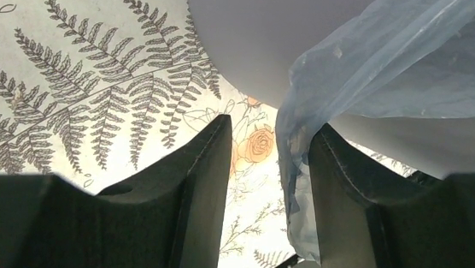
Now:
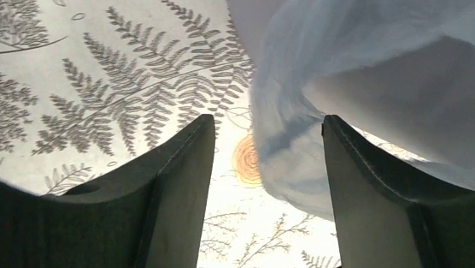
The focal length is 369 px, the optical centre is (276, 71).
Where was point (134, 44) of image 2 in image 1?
[80, 43]
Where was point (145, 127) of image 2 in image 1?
[93, 139]
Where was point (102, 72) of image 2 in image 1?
[40, 77]
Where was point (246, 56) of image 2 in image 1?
[205, 55]
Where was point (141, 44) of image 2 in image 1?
[88, 43]
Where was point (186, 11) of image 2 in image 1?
[141, 5]
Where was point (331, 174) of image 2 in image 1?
on the gripper
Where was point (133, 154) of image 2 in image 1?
[79, 171]
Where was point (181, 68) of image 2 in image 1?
[135, 70]
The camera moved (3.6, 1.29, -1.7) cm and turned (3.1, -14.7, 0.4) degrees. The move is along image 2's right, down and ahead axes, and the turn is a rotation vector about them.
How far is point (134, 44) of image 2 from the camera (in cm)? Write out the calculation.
In image 1: (80, 43)
Lens distortion: small
Corrected for the turn = (80, 43) rotated by (-3.1, 14.7, -0.4) degrees = (189, 66)
Disparity in x = 189 - 134 = 55 px
Pixels from centre = 189 - 276 = -87 px
Depth = (focal length * move right - pixels from centre * move ahead) / disparity = (369 * 3.6 - (-87) * (-1.7)) / 55 = (1328.4 - 147.9) / 55 = 1180.5 / 55 = 21.5 cm
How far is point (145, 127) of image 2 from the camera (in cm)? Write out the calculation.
In image 1: (93, 139)
Lens distortion: small
Corrected for the turn = (93, 139) rotated by (-3.1, 14.7, -0.4) degrees = (199, 154)
Disparity in x = 199 - 145 = 54 px
Pixels from centre = 199 - 276 = -77 px
Depth = (focal length * move right - pixels from centre * move ahead) / disparity = (369 * 3.6 - (-77) * (-1.7)) / 54 = (1328.4 - 130.9) / 54 = 1197.5 / 54 = 22.2 cm
